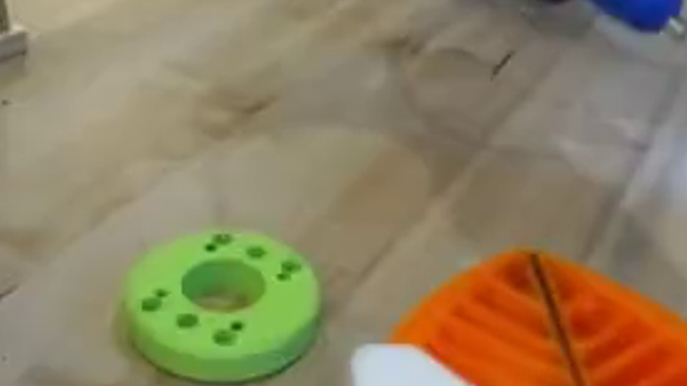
The point at [406, 83] appears at a camera distance of 63.6 cm.
distance from the point at [170, 188] to the point at [406, 83] is roughly 20.7 cm
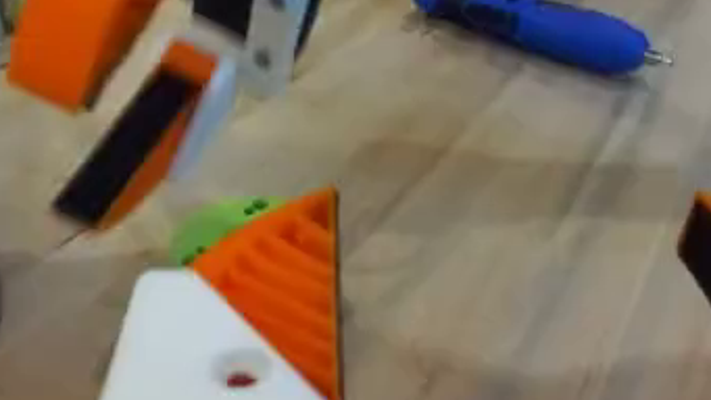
The point at [449, 11] appears at a camera distance of 67.0 cm.
distance from the point at [222, 59] to the point at [520, 167] is roughly 27.0 cm
